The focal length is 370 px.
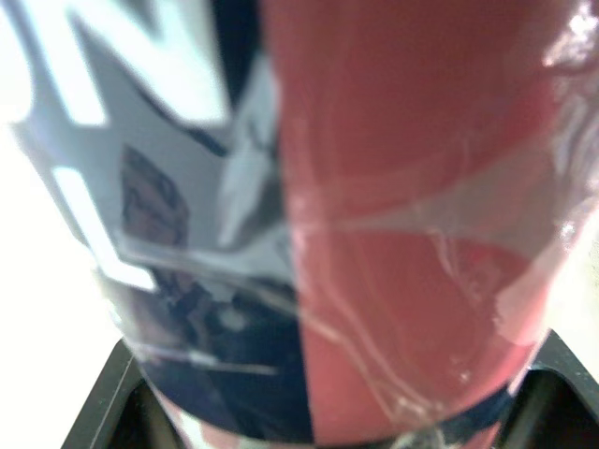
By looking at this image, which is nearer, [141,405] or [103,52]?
[103,52]

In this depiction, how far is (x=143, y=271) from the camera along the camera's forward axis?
0.052 m

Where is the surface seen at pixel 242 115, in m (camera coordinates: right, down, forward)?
(-0.007, -0.013, 0.043)

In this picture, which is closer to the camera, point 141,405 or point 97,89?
point 97,89

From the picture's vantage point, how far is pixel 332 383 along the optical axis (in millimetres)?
53

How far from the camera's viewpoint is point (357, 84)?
41 millimetres

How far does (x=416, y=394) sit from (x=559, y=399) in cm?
2.7

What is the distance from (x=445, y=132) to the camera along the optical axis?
45mm

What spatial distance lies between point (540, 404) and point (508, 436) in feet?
0.036

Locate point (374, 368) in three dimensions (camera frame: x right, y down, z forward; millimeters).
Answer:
(11, 21, 53)

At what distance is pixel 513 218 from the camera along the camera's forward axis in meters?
0.057

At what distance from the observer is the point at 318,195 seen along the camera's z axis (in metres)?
0.045

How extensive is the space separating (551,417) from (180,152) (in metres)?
0.074

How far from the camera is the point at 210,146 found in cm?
4.4

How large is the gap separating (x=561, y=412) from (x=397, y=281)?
0.041m

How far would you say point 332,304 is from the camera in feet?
0.161

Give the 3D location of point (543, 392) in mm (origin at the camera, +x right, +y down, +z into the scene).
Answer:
(43, 30, 64)

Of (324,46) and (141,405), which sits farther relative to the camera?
(141,405)

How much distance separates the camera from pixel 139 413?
2.53 inches
